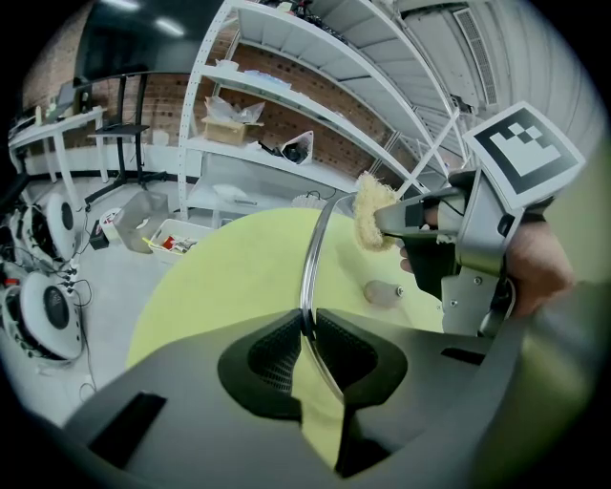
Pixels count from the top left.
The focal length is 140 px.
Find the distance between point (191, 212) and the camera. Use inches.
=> 38.7
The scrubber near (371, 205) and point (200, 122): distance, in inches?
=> 44.8
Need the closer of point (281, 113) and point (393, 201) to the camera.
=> point (393, 201)
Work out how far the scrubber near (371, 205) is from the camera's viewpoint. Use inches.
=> 6.9
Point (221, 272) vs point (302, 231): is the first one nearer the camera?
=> yes
